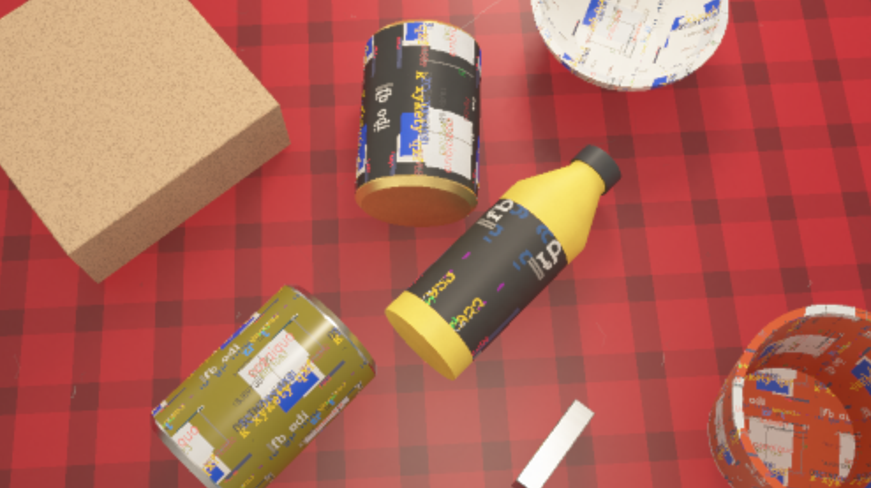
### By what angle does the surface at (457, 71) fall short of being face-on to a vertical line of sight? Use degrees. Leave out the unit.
37

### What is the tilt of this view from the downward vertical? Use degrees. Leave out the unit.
20

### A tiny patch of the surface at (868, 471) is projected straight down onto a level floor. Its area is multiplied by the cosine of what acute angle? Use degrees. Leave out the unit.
82

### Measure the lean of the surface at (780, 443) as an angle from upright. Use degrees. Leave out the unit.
90

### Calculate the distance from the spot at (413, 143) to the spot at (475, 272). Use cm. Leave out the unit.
8

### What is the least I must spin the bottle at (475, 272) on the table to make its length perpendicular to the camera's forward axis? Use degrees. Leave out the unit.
46

